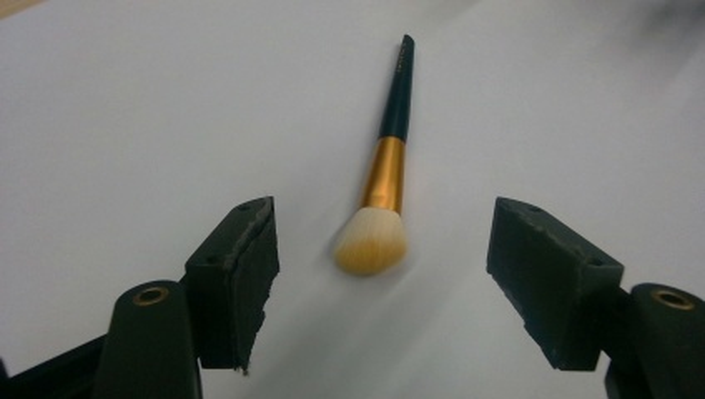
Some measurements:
Is the width of the gold ferrule smaller than 0.007 metres? Write 1 for yes and 0 for no.
0
the move from the makeup brush at (371, 248) to the gold ferrule at (383, 192) in camera left/right, up/down, forward/back?
0.007 metres to the right, then 0.027 metres up, then 0.018 metres forward.
